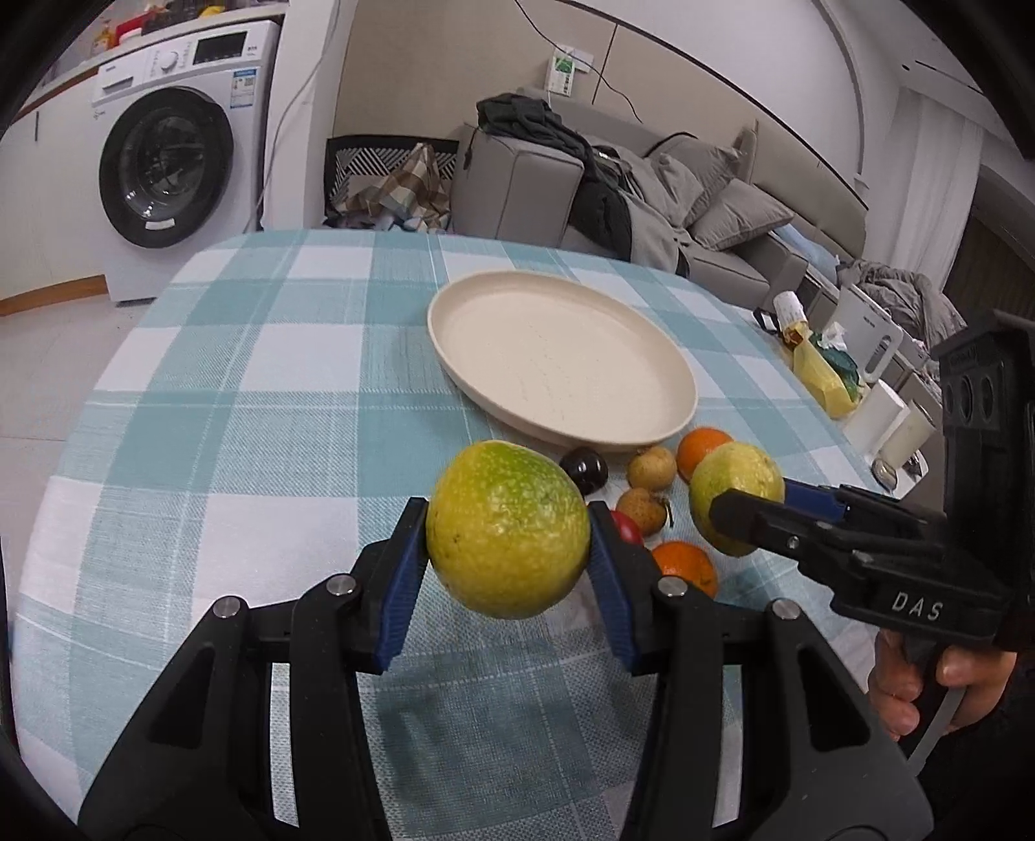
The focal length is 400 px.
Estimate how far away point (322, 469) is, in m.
0.179
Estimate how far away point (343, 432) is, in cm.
19.9
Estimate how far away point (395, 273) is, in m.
0.340
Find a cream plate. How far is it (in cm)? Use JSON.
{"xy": [558, 360], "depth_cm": 28.7}
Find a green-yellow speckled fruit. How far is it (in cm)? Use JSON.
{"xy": [508, 524], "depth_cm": 9.3}
